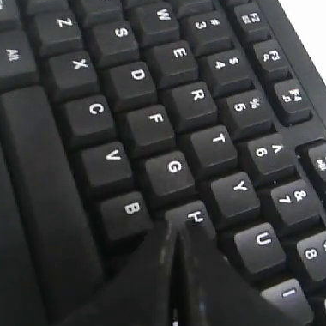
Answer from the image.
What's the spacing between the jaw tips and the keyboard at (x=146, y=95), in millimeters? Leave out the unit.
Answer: 65
